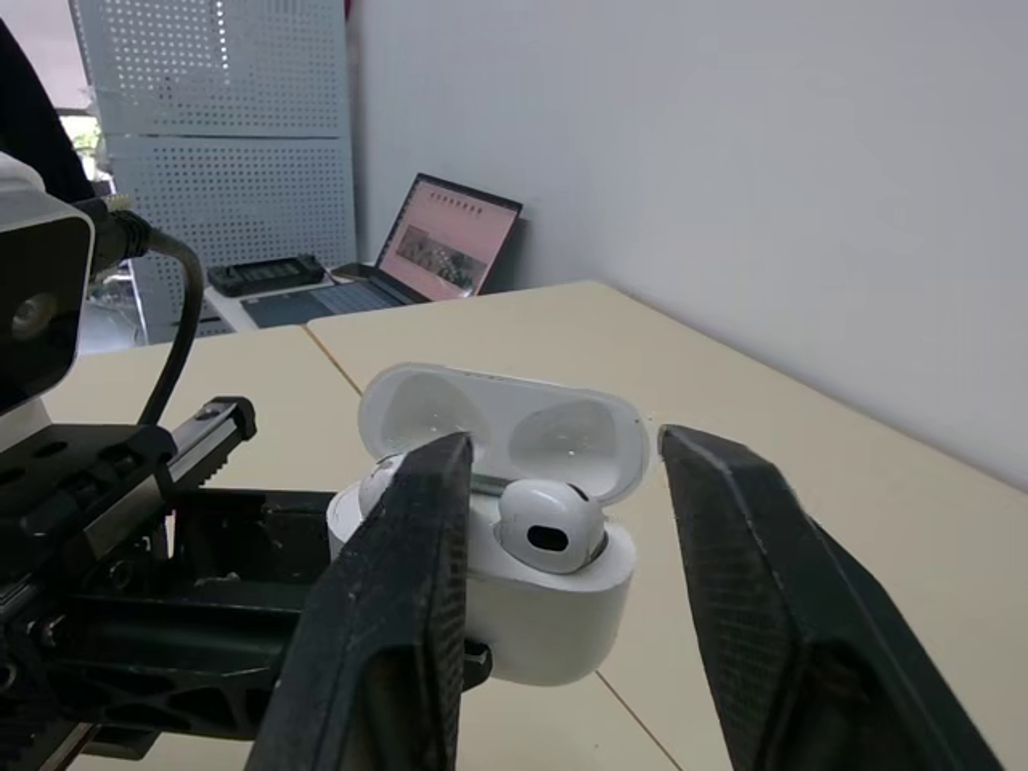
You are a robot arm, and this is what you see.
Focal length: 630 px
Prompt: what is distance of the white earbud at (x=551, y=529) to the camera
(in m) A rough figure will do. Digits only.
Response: 0.10

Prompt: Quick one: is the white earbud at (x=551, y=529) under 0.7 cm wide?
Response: nope

